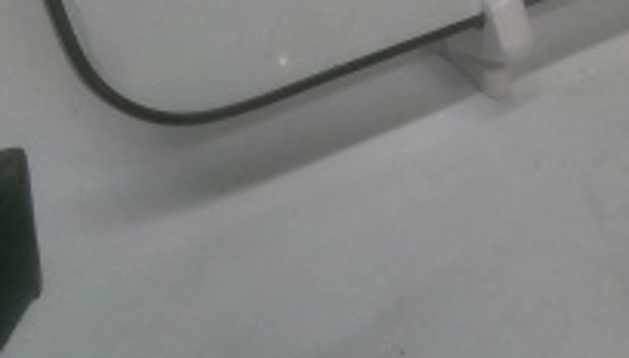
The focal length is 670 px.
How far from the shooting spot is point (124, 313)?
16.4 cm

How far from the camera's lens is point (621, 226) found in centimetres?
19.1

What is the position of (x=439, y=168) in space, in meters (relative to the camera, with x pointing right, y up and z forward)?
(0.036, 0.003, 0.200)

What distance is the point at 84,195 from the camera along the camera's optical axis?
0.185 m

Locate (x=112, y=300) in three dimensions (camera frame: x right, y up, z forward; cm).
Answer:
(-5.0, -3.0, 16.6)

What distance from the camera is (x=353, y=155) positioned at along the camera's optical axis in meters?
0.201

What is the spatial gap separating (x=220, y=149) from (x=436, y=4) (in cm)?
7.7

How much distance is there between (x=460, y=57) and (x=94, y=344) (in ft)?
0.468

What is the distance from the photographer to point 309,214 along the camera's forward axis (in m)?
0.187

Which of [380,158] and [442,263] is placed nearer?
[442,263]

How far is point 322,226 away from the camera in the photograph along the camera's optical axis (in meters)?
0.184

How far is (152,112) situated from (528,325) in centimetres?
10.7

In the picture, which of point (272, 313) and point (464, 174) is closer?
point (272, 313)

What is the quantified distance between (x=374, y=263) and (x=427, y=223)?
0.066 feet

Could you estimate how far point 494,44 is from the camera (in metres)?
0.203

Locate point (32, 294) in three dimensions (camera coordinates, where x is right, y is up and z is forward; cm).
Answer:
(-3.7, -1.5, 8.7)

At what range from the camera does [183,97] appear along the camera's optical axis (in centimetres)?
16.7

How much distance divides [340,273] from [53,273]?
0.074 meters

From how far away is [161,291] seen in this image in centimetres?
16.9

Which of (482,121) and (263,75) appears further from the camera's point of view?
(482,121)
